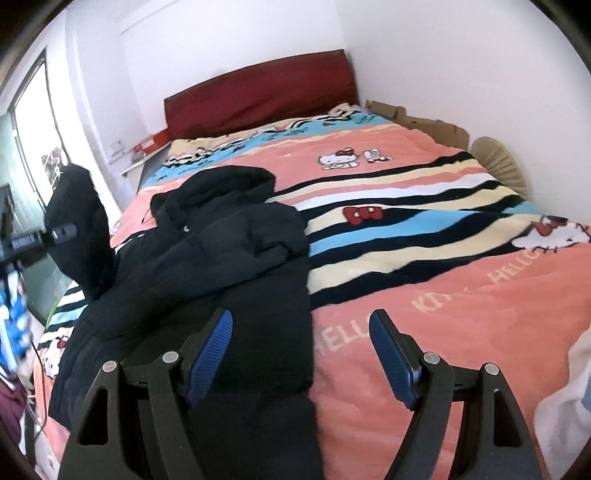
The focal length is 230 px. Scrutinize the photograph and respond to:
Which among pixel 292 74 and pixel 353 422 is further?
pixel 292 74

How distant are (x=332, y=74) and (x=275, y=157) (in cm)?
102.4

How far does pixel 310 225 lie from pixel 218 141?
1.309 m

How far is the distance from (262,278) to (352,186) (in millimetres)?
371

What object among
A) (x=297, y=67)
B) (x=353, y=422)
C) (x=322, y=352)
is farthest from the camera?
(x=297, y=67)

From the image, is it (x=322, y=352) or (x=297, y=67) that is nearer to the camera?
(x=322, y=352)

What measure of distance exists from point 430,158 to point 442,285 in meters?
0.513

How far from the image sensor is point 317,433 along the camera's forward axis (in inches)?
5.73

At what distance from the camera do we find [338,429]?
14.3cm

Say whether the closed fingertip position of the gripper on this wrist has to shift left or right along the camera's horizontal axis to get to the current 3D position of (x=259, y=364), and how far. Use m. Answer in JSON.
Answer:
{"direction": "left", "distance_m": 0.041}

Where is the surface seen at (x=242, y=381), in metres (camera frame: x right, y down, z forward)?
(-0.056, 0.124, 0.187)

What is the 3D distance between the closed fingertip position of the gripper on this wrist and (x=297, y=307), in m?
0.132

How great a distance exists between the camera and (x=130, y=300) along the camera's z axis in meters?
0.276

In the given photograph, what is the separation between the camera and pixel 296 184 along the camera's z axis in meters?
0.649

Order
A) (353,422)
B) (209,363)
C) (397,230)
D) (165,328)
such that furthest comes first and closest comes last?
1. (397,230)
2. (165,328)
3. (353,422)
4. (209,363)

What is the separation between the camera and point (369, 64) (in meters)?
1.003

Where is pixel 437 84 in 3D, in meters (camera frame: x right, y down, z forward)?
(0.515, -0.632, 0.561)

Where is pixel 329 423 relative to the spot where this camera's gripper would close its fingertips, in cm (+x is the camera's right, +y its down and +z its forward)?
(2.3, 10.8, 2.2)

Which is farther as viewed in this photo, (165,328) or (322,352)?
(165,328)

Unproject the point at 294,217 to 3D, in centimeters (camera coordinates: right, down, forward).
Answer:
(-0.9, -5.9, 39.2)

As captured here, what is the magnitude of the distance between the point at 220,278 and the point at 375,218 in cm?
29.8

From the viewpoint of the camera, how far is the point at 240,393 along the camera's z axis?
6.95 inches

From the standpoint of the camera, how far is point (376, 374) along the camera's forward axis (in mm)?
183

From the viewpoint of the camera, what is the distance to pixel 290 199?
572mm

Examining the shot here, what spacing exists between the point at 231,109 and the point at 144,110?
0.847m

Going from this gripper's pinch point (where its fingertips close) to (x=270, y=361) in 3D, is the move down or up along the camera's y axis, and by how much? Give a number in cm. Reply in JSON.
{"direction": "down", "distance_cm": 7.1}

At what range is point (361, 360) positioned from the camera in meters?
0.203
